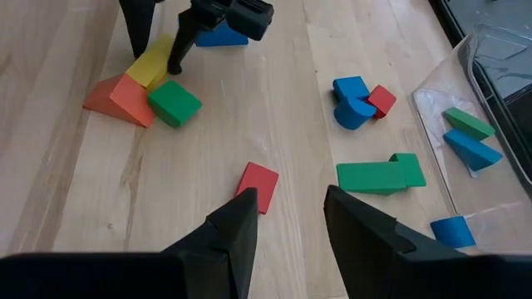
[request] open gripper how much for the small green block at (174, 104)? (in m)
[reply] ~0.039 m
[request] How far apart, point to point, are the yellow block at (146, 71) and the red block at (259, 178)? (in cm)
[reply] ~14.6 cm
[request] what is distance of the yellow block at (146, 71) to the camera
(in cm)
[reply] ~25.2 cm
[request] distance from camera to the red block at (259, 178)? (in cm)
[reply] ~23.4 cm
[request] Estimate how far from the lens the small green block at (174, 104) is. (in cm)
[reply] ~24.1 cm
